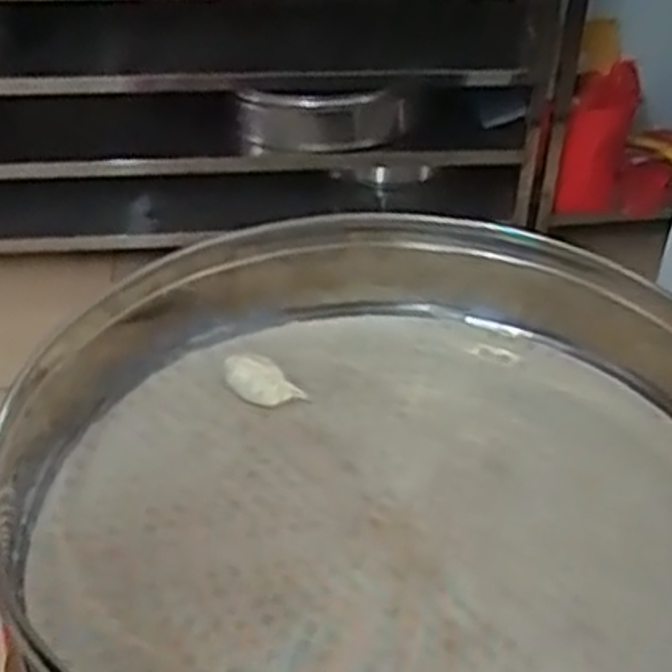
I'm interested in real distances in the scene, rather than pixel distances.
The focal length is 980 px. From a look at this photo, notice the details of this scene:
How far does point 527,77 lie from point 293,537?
150.4 centimetres

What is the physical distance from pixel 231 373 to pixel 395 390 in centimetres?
13.1

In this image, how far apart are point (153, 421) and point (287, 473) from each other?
12.1cm

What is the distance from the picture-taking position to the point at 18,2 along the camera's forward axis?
2.07 metres

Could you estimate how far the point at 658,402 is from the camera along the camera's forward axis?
77.5 centimetres

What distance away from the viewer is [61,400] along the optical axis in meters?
0.75

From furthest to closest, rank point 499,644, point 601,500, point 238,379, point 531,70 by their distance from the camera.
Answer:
point 531,70 > point 238,379 > point 601,500 > point 499,644

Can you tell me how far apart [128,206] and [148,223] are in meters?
0.06

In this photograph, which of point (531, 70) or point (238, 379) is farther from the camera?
point (531, 70)

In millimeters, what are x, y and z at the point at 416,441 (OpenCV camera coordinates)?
(61, 81, 736)

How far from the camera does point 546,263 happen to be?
2.615 feet

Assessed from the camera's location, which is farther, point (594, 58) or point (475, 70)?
point (594, 58)

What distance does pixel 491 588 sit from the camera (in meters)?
0.62

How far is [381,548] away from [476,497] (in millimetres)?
82

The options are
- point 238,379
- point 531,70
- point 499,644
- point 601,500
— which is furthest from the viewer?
point 531,70

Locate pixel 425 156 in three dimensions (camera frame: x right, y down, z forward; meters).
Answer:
(0.195, -0.378, 2.150)

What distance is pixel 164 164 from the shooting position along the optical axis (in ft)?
7.32

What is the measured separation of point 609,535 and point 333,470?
0.662 ft

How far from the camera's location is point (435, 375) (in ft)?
2.62

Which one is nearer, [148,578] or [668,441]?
[148,578]

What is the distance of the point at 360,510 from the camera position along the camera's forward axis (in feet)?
2.25

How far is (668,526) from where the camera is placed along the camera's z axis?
665mm

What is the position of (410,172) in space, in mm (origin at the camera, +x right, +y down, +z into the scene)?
(162, -347, 2168)
